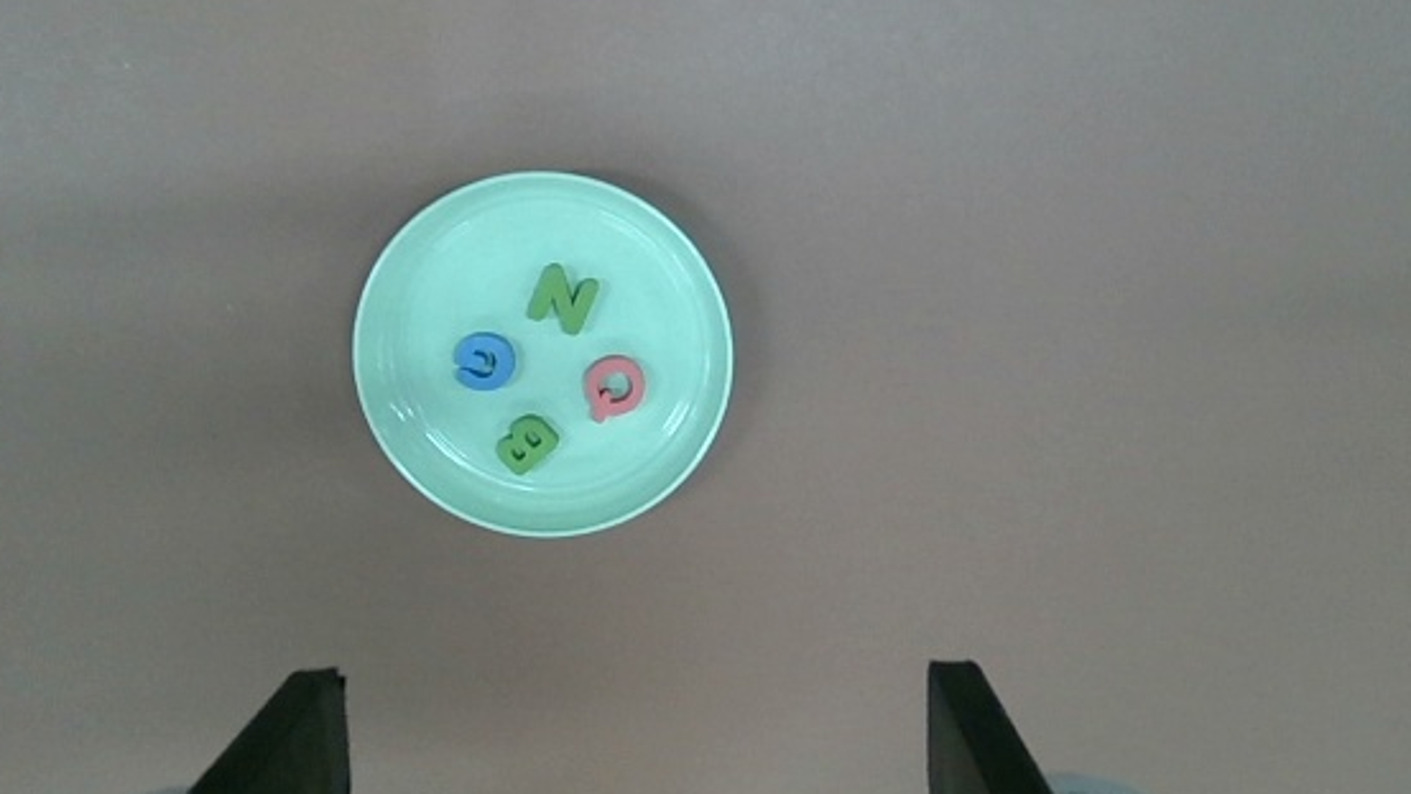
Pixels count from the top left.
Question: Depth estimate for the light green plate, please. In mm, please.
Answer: 526

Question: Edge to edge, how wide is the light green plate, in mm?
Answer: 195

